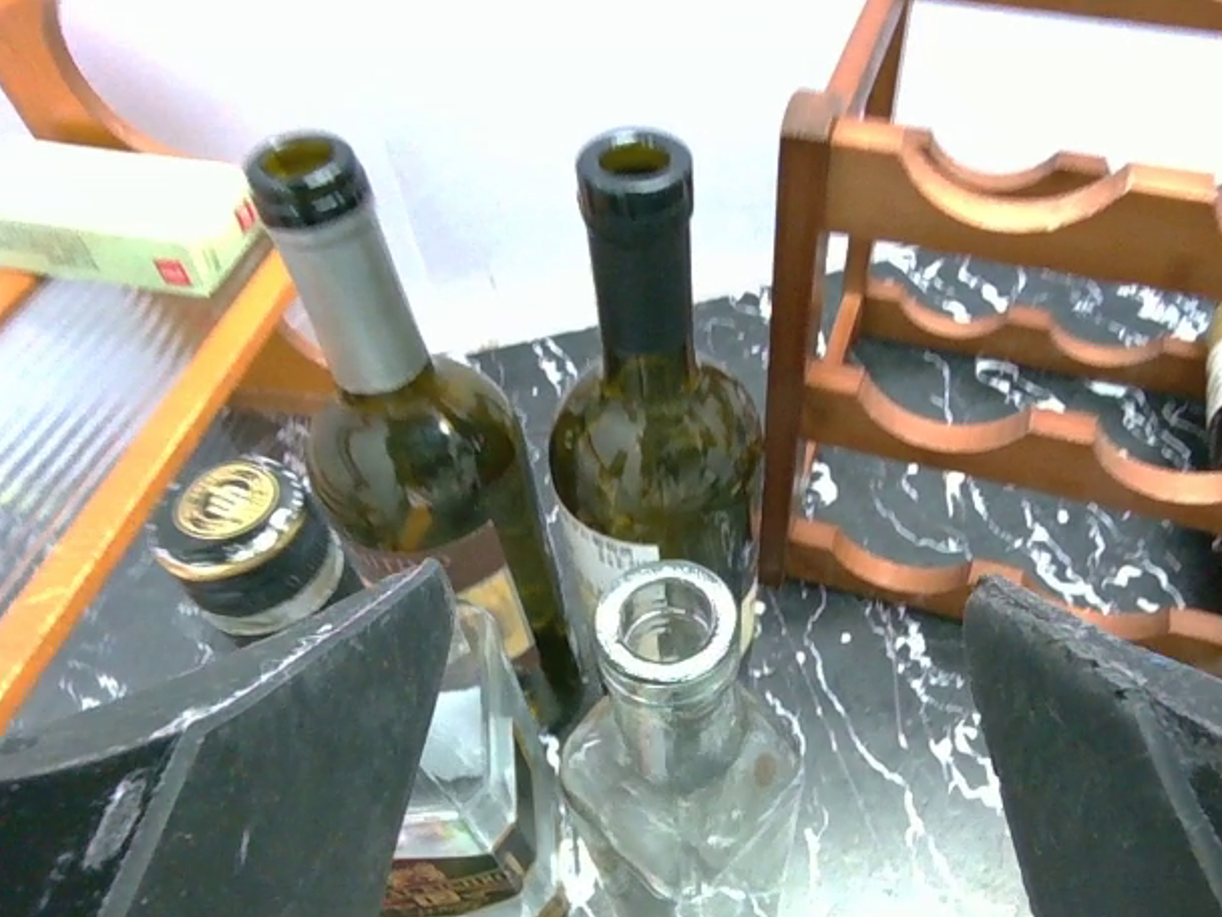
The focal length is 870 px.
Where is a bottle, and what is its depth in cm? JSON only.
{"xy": [678, 765], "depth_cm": 19.1}
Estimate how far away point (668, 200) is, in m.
0.214
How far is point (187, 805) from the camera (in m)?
0.077
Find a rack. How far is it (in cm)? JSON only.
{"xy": [1140, 226], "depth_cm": 26.7}
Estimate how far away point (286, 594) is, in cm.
17.0
